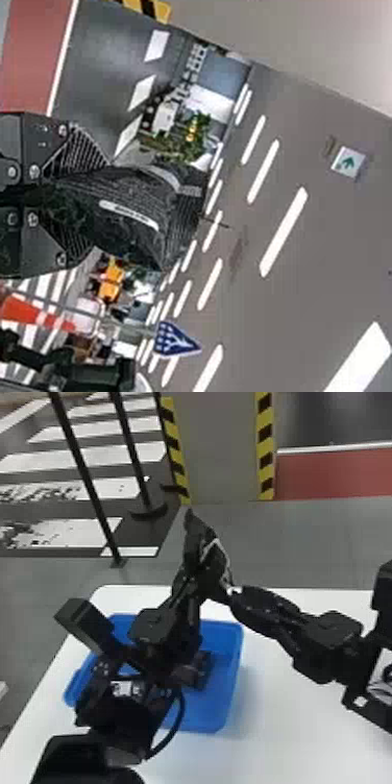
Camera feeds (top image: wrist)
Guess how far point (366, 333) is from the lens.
Point (366, 333) is at a depth of 7.8 ft.
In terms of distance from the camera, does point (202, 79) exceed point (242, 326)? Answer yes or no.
yes
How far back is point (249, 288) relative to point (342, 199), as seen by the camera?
The additional distance from the camera to point (249, 288), beyond point (342, 199), is 5.4 ft.
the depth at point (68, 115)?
Point (68, 115) is at a depth of 12.5 ft.
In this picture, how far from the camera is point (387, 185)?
In camera coordinates, point (387, 185) has a depth of 9.1 ft.
